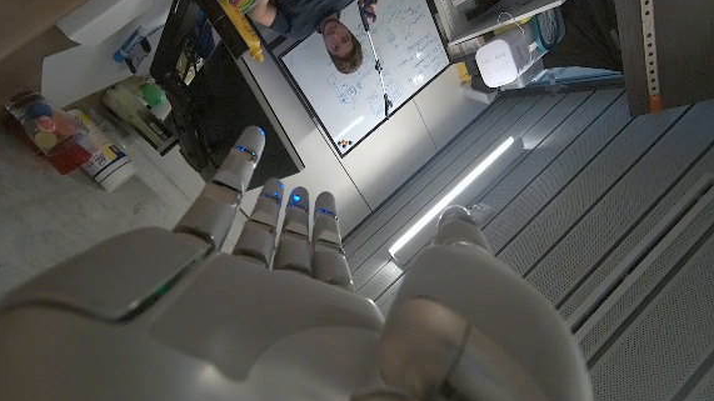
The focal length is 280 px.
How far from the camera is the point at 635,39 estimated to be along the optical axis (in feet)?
4.727

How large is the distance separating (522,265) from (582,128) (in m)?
1.071

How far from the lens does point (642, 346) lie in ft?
3.245

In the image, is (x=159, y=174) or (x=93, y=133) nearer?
(x=93, y=133)

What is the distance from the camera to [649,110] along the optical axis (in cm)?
158.4

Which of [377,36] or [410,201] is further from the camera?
[410,201]

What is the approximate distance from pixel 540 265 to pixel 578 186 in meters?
0.528

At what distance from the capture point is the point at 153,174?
1225 mm

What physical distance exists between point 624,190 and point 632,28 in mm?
743

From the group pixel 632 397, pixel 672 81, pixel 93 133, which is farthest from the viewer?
pixel 672 81

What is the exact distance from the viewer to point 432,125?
2519 millimetres

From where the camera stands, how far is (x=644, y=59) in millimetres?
1468

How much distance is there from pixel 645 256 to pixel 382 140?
170.4 cm

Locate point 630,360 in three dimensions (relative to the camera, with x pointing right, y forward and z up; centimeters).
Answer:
(95.5, 98.1, -51.8)

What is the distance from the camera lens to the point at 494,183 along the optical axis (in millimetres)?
1974

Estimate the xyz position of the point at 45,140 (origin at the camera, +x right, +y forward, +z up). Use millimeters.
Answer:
(-671, 581, 119)

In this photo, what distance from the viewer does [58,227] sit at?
1.935 feet

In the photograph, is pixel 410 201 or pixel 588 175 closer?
pixel 588 175

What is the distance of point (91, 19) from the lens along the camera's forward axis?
0.438 m

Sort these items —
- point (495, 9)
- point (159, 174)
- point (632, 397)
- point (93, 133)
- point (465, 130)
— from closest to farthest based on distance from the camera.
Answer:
point (93, 133) < point (632, 397) < point (159, 174) < point (495, 9) < point (465, 130)

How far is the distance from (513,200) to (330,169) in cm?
134.5

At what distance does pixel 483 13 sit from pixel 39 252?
2.637 meters

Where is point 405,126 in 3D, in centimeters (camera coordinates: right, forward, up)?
(42.1, 242.6, 58.9)
